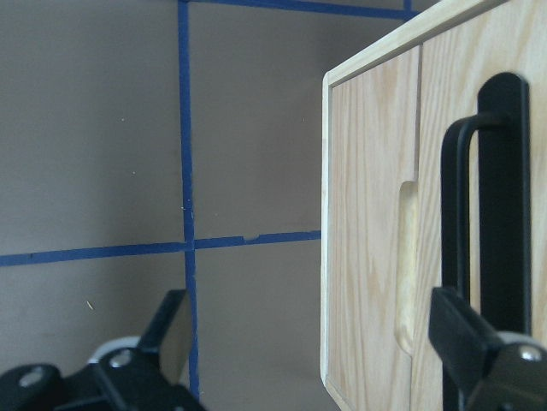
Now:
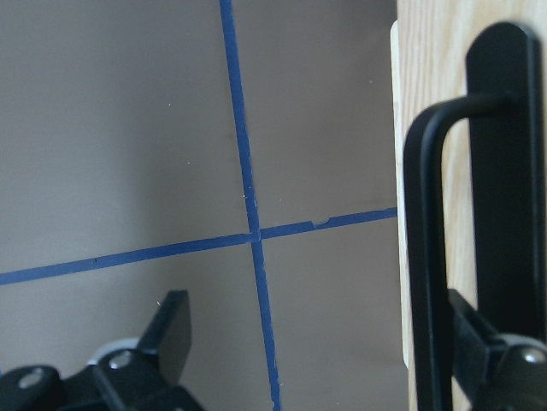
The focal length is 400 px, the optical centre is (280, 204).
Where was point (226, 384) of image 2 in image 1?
hidden
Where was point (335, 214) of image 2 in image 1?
[264, 232]
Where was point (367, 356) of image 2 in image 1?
[285, 369]
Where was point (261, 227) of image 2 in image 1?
[195, 238]
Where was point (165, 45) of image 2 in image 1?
[124, 67]
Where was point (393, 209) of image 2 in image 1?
[317, 231]
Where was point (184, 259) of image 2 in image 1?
[119, 261]
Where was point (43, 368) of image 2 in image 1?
on the gripper
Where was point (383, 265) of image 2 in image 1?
[305, 283]
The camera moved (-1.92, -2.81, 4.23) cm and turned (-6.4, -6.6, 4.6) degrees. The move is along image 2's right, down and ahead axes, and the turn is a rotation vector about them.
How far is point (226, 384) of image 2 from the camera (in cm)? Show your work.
Same point in image 1: hidden, so can't triangulate
Depth ≈ 39.1 cm
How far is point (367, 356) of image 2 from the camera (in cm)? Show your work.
Same point in image 1: (285, 369)
Lens distortion: small
With the camera's turn undone = (285, 369) rotated by (6.4, 6.6, -4.6) degrees = (341, 317)
Shift in y = 317 − 356 = -39 px
Pixels from centre = 317 − 204 = 113 px
Depth = (focal length × move down − pixels from centre × move ahead) ÷ shift = (400 × (-2.81) − 113 × 4.23) ÷ (-39) = (-1124 − 477.99) ÷ (-39) = -1601.99 ÷ (-39) = 41.1 cm
